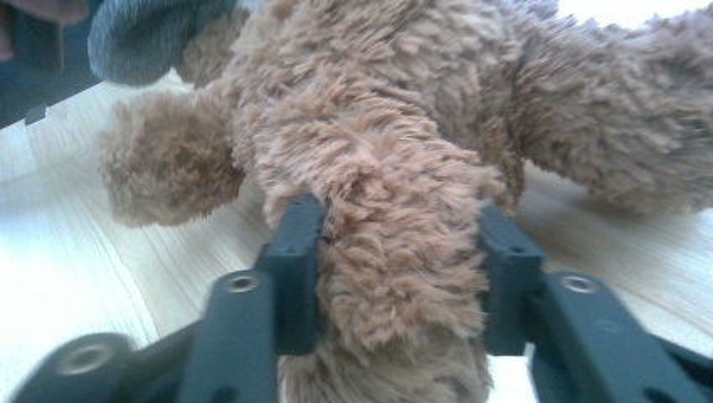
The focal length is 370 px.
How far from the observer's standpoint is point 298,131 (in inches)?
3.91

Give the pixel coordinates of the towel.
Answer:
(142, 39)

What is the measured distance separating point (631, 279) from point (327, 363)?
0.14 metres

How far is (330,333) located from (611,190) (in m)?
0.14

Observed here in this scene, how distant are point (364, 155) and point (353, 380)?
1.98 inches

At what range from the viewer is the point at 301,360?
7.8 cm

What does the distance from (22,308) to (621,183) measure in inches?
12.25

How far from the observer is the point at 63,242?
0.800 ft

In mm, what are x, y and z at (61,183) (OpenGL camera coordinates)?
(-244, 14, -301)

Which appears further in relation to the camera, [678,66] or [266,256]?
[678,66]

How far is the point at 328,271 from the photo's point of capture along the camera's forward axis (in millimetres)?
77

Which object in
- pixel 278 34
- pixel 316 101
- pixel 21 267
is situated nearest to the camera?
pixel 316 101

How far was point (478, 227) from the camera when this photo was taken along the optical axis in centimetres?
8.1

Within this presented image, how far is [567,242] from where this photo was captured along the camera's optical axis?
170mm

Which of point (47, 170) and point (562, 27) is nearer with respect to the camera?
point (562, 27)

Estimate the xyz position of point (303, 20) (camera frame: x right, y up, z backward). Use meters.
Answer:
(-0.016, 0.057, -0.114)

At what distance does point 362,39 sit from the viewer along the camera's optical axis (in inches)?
4.32

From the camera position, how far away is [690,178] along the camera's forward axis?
12.8cm
